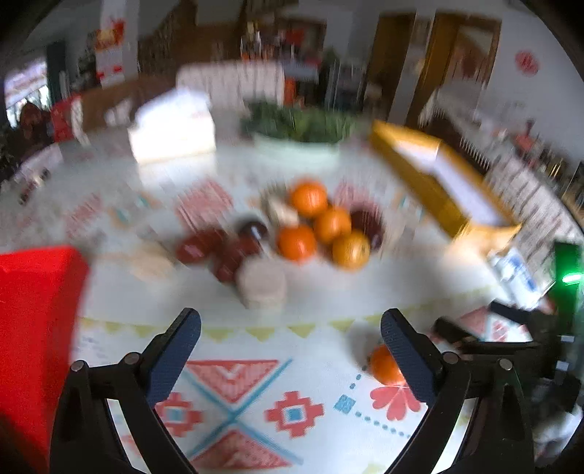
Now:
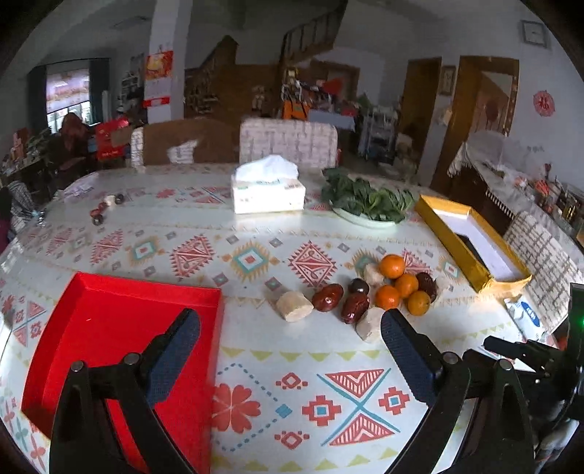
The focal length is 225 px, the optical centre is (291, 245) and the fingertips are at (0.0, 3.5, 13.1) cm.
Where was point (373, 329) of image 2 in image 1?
[263, 294]
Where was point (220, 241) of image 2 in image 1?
[111, 194]
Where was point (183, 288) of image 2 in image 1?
[47, 252]
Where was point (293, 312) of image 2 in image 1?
[147, 268]
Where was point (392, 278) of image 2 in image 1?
[309, 216]
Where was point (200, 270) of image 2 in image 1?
[85, 229]
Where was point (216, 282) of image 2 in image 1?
[93, 239]
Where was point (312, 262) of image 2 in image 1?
[202, 202]
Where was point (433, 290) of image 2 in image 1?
[377, 233]
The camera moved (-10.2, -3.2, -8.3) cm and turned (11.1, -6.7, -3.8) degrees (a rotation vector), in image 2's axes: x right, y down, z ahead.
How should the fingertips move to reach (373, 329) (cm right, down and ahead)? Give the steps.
Same point in image 1: (263, 294)
Lens distortion: too large to triangulate
Depth ≈ 22.0 cm
Right of the camera ≈ 8.9 cm
Down from the camera ≈ 9.0 cm
Offset = (right, down, depth) - fingertips = (8.9, 9.0, 22.0) - (0.0, 3.5, 13.1) = (8.9, 5.5, 8.9) cm
Between the fingers? no
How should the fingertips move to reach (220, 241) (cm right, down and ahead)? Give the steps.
Same point in image 1: (111, 194)
Lens distortion: too large to triangulate
Depth ≈ 35.4 cm
Right of the camera ≈ -11.6 cm
Down from the camera ≈ -0.7 cm
Offset = (right, down, depth) - fingertips = (-11.6, -0.7, 35.4) - (0.0, 3.5, 13.1) = (-11.6, -4.2, 22.3) cm
Between the fingers? no
